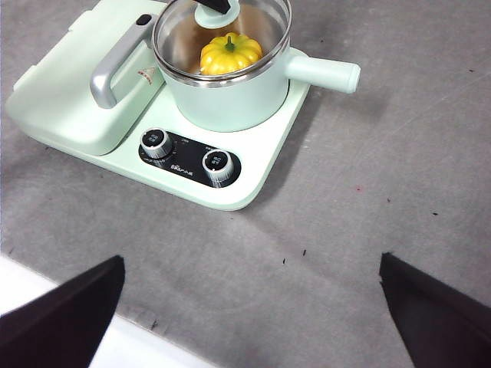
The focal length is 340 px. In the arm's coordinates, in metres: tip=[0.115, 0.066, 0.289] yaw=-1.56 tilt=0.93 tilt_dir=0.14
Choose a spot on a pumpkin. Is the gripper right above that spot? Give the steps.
Pumpkin: at (230, 52)
Going straight down, the gripper lands at: (294, 350)
Gap right in the image ≈ -0.054 m
Gap up in the image ≈ 0.315 m
Image right, in the arm's axes = (cos(yaw), sin(yaw)) = (cos(-1.56), sin(-1.56)) = (0.011, -1.000)
Image up, in the arm's axes = (-sin(yaw), cos(yaw)) = (1.000, 0.011)
Move = gap right * image right + gap up * image up = -0.054 * (0.011, -1.000) + 0.315 * (1.000, 0.011) = (0.314, 0.057) m
New position = tip + move = (0.115, 0.066) + (0.314, 0.057) = (0.429, 0.123) m
Distance to move = sqrt(0.314^2 + 0.057^2) = 0.319 m
Lined up (within 0.02 m)? 0.319 >= 0.02, so no
